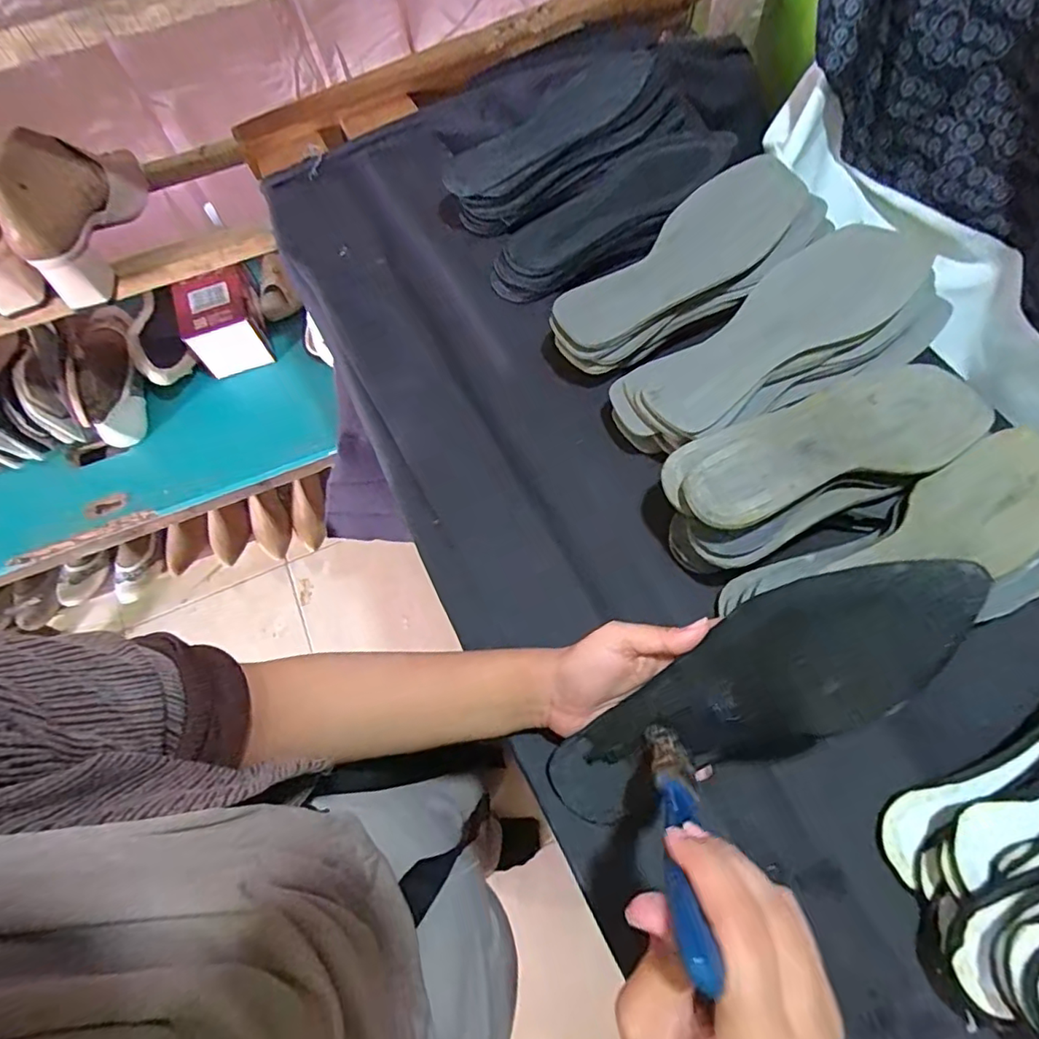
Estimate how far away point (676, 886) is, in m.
0.245
